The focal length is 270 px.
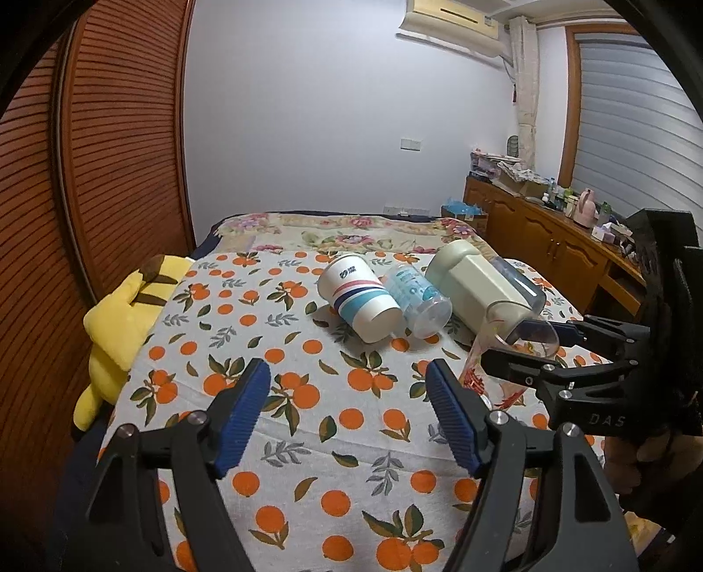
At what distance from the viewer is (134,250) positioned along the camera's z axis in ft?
2.211

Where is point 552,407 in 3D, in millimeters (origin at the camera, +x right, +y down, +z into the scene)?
(94, 53, 91)

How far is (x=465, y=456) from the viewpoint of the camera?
2.66 inches

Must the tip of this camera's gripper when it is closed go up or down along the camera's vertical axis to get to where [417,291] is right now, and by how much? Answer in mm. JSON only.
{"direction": "up", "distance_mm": 36}

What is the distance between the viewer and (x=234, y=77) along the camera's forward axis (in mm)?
1427

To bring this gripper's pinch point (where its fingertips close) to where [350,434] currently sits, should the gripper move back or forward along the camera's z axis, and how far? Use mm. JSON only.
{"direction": "forward", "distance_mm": 69}

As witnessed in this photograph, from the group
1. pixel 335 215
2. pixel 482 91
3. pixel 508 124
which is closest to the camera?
pixel 335 215

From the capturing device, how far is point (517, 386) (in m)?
0.153

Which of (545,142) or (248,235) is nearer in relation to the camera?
(248,235)

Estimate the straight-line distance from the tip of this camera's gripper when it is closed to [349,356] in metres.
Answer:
0.148

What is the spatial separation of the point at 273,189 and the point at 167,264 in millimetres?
1684

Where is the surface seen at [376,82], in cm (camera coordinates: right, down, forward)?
(21.0, -164.1, 163.3)

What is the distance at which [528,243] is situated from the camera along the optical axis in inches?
59.19

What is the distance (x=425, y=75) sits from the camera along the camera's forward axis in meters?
1.625

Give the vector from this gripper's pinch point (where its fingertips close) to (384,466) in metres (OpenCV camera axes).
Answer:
(0.027, 0.099, 0.046)

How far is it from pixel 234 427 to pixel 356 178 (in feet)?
7.325

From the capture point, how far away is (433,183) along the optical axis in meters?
2.183

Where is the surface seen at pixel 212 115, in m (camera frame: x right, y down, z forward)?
(-1.063, -1.369, 1.567)

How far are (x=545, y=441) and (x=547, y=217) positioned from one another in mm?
1784

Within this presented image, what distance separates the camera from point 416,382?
0.821 feet

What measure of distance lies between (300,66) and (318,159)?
0.811m

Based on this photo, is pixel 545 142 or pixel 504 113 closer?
pixel 545 142

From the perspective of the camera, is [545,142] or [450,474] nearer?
[450,474]

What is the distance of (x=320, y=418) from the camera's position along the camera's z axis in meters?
0.210

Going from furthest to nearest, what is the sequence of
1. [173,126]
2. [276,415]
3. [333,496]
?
1. [173,126]
2. [276,415]
3. [333,496]

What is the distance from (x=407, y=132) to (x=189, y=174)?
1827 mm

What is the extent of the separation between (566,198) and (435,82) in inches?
54.67
